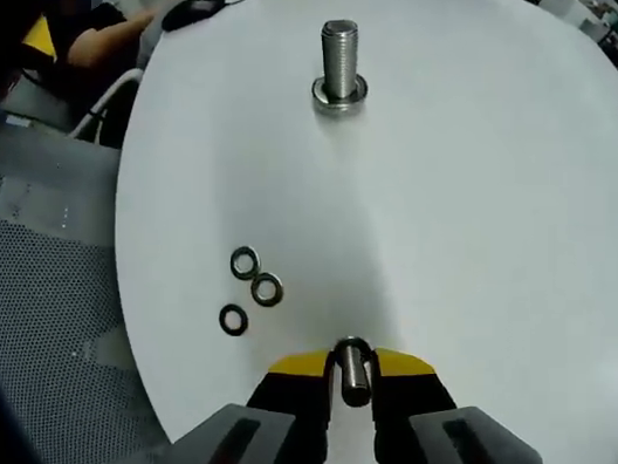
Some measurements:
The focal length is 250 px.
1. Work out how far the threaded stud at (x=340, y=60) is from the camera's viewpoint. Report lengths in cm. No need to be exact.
11
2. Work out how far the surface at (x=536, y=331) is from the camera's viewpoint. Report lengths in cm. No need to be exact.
10
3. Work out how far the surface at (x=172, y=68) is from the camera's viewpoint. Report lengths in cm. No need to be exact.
21
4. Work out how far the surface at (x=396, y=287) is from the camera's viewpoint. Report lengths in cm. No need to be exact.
13
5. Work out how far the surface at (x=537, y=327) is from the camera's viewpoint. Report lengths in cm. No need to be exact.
10
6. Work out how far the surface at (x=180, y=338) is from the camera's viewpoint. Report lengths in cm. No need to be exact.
14
